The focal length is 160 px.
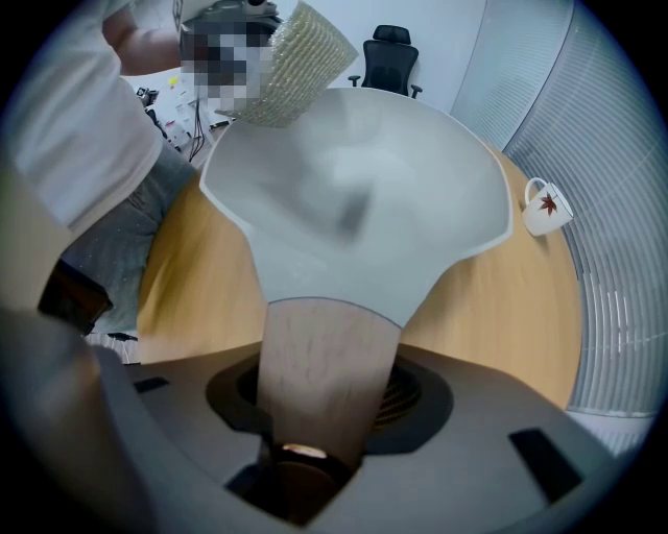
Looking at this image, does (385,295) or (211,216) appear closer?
(385,295)

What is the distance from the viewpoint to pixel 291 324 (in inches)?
2.34

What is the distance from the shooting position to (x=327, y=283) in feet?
0.212

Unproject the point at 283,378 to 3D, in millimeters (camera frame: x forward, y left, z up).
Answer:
(51, 19, -45)

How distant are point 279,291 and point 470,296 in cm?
21.1

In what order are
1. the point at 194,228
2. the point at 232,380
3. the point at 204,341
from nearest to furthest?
1. the point at 232,380
2. the point at 204,341
3. the point at 194,228

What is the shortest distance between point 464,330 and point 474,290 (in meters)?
0.051

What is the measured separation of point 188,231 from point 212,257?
0.298ft

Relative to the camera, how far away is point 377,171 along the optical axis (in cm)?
16.3

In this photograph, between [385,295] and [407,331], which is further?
[407,331]

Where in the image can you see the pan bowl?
(365, 198)

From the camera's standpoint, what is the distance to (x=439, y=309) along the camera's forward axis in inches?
5.93

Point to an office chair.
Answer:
(392, 63)

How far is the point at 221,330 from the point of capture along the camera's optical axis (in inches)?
5.88

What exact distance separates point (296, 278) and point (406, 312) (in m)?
0.050

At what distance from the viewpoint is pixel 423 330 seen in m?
0.144

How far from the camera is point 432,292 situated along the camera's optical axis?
158 millimetres

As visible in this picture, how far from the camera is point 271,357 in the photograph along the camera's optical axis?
0.054 meters

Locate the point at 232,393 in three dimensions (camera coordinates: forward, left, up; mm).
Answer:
(38, 33, -44)
